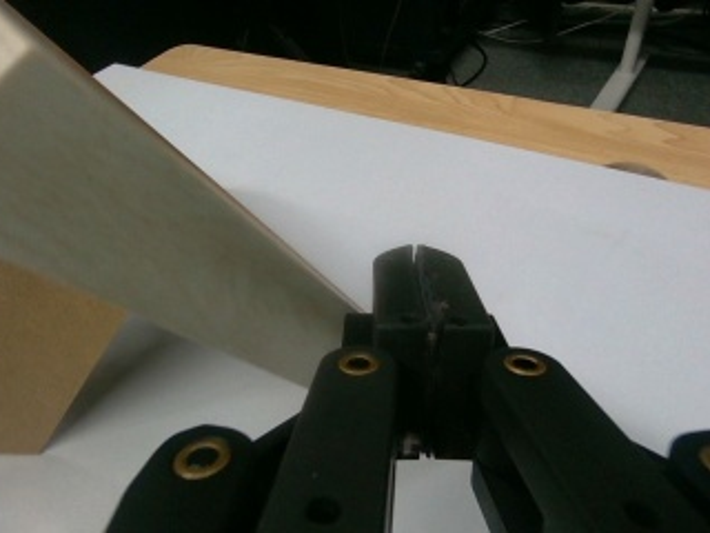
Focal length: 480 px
Give me the direct distance from the surface at column 416, row 29 to the brown panel @ column 5, row 367. (in cm) Just the number.
156.0

What is the Euclidean distance between the surface at column 622, row 103 and the surface at column 356, row 29? (in cm) Just the number.
84.5

In this picture, how far from the camera is the surface at column 242, row 127? (in cm) Just the number.
41.2

what is distance of the brown panel @ column 5, row 367 to the camera
(in cm) Just the number.
20.5

For this image, determine the depth of the surface at column 140, row 429. (in cm) Just the number.
23.4

Which object lies further away from the lens, the surface at column 389, row 78 or the surface at column 356, row 29?
surface at column 356, row 29

